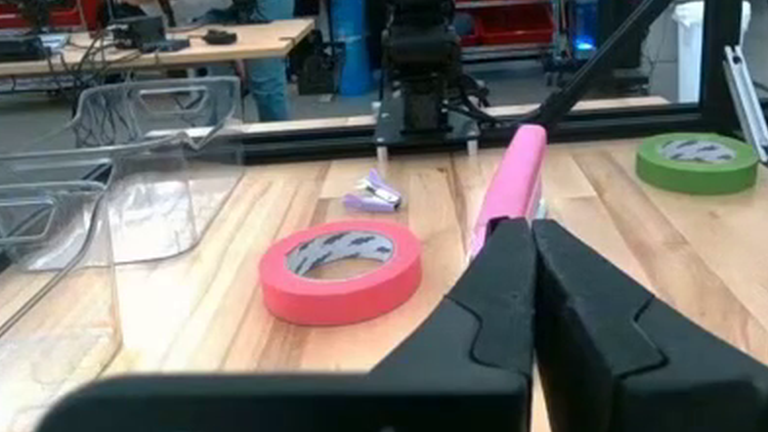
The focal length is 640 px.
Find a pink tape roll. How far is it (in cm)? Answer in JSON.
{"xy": [307, 302], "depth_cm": 43.1}
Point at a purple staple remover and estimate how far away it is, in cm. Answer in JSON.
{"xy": [378, 198], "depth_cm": 61.3}
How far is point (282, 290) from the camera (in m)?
0.437
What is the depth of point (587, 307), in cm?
7.3
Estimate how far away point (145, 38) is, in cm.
207.7
